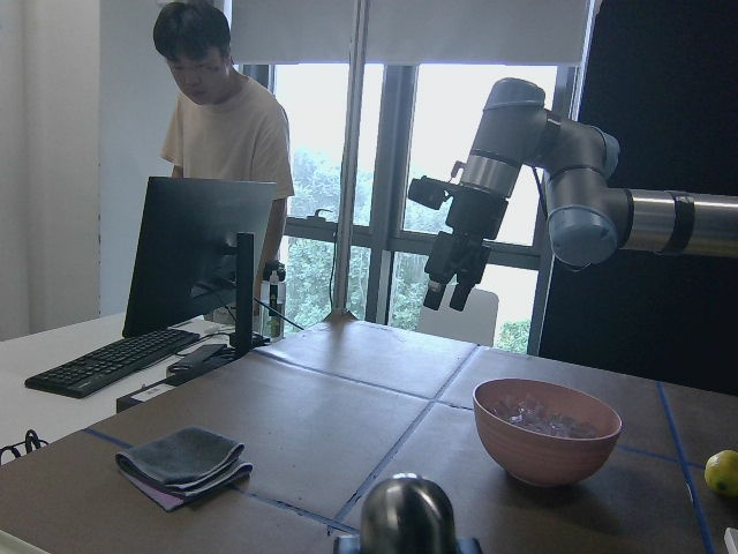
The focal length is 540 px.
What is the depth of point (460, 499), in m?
0.671
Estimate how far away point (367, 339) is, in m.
1.298
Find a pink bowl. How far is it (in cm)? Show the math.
Position in the image: (539, 458)
Endpoints: (476, 417), (610, 451)
Size in the image = sqrt((610 - 476)^2 + (451 - 417)^2) = 138 px
Actual size: about 16.8 cm
Depth = focal length * actual size / size in the image = 540 * 16.8 / 138 = 65.7 cm
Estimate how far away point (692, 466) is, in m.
0.811
